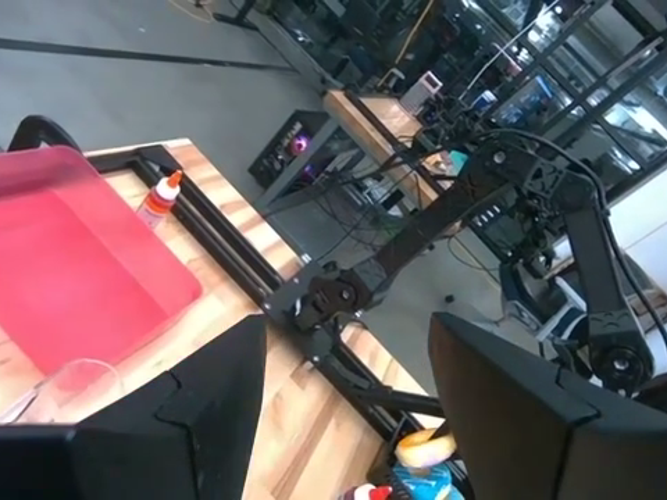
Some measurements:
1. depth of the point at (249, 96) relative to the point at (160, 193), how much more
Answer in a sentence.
The point at (249, 96) sits deeper in the scene than the point at (160, 193), by 10.2 ft.
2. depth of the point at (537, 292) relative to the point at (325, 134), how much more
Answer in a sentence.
The point at (537, 292) sits deeper in the scene than the point at (325, 134), by 3.3 ft.
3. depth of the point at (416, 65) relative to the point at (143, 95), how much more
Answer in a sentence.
The point at (416, 65) sits deeper in the scene than the point at (143, 95), by 5.7 ft.
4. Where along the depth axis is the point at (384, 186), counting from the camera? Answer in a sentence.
In camera coordinates, the point at (384, 186) has a depth of 10.1 ft.
